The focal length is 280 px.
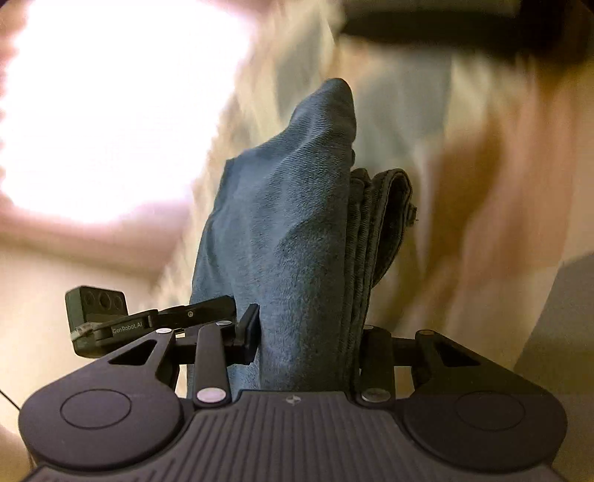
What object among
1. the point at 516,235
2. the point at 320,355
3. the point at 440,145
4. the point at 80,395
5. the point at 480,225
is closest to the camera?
the point at 80,395

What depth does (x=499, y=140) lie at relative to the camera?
0.410 feet

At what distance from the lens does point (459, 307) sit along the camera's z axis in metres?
0.138

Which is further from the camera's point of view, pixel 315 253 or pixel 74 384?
pixel 315 253

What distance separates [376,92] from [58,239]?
5.094ft

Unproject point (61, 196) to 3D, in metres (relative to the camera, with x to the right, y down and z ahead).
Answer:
(-1.051, -0.256, 0.893)

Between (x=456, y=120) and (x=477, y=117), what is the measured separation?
19 millimetres

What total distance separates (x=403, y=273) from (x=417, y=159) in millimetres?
86

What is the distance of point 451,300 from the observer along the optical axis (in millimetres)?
144

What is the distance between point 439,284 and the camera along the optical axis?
6.09 inches

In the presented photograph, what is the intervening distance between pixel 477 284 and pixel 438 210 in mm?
57

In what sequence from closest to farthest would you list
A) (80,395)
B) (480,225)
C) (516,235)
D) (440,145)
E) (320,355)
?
(80,395) → (320,355) → (516,235) → (480,225) → (440,145)

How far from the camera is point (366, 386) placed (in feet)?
0.200

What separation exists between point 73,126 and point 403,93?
3.579ft

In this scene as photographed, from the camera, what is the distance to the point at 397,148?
204 millimetres

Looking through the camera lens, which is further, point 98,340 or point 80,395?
point 98,340

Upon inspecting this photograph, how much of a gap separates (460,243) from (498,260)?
0.029 metres

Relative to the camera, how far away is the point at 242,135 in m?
0.502

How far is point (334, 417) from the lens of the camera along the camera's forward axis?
0.049m

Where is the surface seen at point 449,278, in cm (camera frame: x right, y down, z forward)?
(9.3, 1.5, 14.8)

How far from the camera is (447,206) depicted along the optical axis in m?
0.157

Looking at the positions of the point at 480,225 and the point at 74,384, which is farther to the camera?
the point at 480,225

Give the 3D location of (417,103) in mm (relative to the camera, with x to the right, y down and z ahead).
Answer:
(100, -123, 187)
